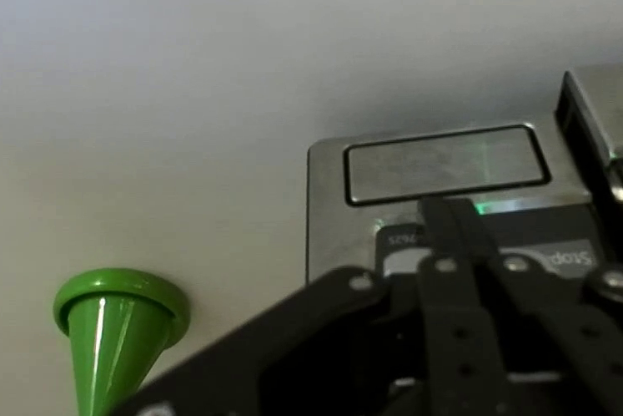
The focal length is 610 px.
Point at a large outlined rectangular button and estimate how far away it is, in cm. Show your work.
Position in the image: (444, 166)
Opposite edges: (344, 176), (541, 152)
Size in the image = √((541 − 344)² + (176 − 152)²) = 198 px
Physical size ≈ 6.3 cm
Depth = focal length × physical size / size in the image = 610 × 6.3 / 198 = 19.4 cm
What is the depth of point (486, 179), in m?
0.190
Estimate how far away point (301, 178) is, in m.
0.270
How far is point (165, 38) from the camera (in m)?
0.219
